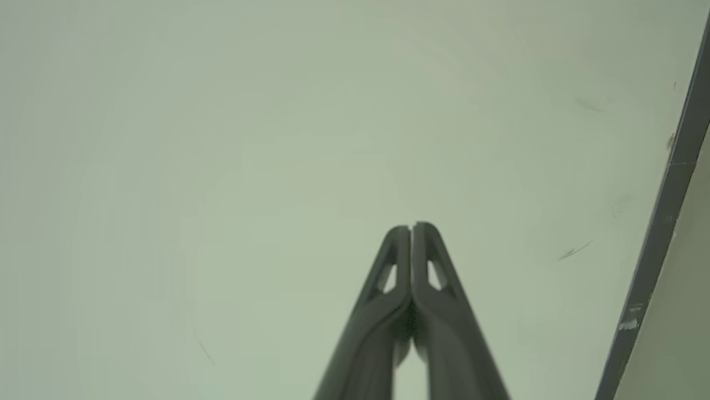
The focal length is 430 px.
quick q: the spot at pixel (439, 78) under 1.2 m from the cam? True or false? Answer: True
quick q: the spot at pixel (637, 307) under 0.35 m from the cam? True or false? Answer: False
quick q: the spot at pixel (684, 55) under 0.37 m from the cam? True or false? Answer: False
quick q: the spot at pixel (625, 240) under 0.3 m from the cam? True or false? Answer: False
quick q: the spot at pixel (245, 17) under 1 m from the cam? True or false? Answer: True
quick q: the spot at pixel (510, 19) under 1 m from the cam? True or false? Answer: True
